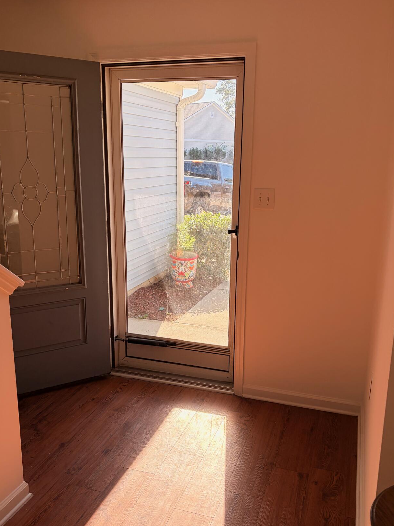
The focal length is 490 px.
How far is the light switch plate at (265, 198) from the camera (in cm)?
284.2
